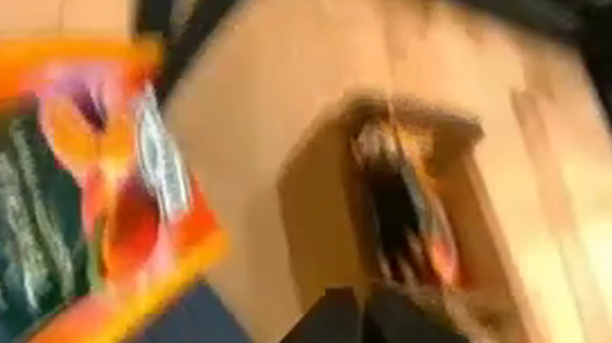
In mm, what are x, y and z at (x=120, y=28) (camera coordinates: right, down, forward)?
(-89, -68, 347)

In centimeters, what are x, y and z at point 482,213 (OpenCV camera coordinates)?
(7.6, 1.8, 32.0)

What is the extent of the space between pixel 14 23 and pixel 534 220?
29.1 cm

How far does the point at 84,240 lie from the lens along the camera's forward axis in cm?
14.9

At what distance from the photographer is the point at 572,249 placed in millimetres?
418

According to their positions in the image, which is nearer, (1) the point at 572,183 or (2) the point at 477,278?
(2) the point at 477,278

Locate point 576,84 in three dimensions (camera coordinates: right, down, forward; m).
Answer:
(0.196, -0.063, 0.538)

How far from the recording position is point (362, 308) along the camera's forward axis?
9.2 cm

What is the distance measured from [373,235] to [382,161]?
1.27 inches

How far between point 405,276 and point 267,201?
8.6 cm

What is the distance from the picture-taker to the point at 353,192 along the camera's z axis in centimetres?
28.3

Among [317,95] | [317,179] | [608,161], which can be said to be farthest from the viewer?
[608,161]

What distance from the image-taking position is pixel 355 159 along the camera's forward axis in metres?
0.290

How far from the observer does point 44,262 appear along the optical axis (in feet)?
0.462

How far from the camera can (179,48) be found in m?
0.182

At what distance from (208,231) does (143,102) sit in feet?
0.116

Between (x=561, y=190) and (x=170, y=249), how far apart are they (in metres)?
0.336

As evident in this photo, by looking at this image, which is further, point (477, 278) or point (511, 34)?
point (511, 34)

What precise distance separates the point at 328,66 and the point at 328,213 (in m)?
0.136

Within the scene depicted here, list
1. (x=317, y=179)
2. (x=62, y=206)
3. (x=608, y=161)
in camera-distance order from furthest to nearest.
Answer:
(x=608, y=161) → (x=317, y=179) → (x=62, y=206)

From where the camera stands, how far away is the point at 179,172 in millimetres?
176

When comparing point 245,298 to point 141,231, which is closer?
point 141,231

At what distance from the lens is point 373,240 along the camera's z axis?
27.2 centimetres
